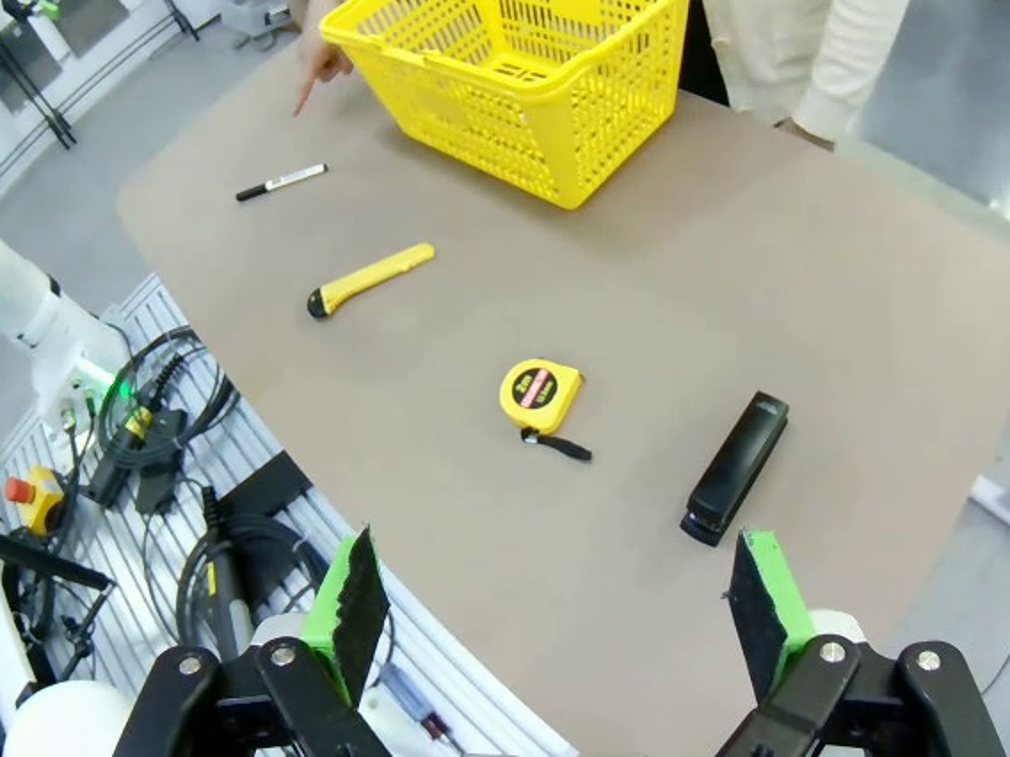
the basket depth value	31.3 inches
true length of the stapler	4.7 inches
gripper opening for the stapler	1.3 inches
